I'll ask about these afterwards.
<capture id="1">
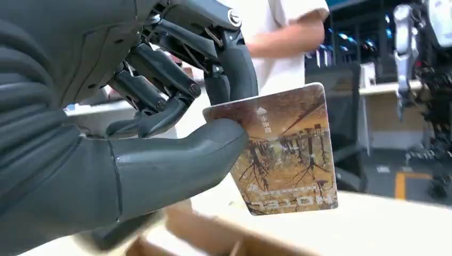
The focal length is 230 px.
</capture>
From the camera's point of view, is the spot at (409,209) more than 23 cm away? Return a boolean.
True
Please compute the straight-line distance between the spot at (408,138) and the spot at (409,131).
6.8 cm
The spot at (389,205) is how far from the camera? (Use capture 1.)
38.3 cm
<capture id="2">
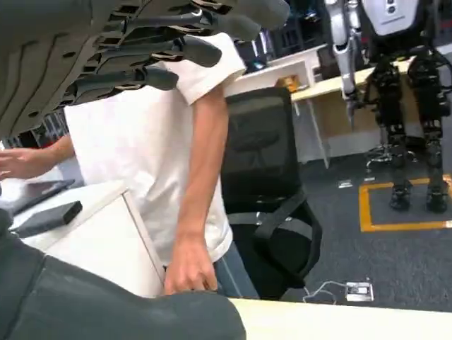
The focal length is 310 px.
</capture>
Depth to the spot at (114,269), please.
43.1 cm
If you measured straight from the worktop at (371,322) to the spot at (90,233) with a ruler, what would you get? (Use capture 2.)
39.4 cm
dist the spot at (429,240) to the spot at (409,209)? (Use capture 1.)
6.8 cm
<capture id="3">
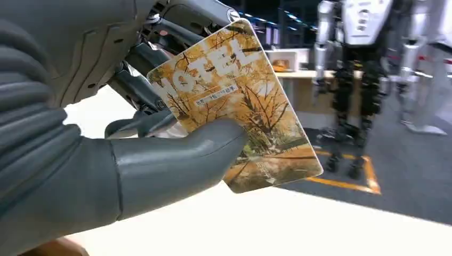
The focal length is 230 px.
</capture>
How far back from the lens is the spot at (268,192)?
42.9 cm
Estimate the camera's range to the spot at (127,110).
50.3 cm
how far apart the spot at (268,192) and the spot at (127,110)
33.9 cm
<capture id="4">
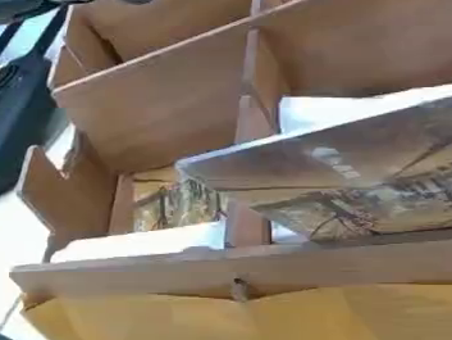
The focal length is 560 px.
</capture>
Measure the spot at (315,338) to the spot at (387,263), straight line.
4.2 cm
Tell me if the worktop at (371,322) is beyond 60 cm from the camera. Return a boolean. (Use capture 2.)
False
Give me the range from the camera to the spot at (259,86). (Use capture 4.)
17.1 cm
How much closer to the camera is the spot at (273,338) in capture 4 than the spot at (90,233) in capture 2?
24.2 cm
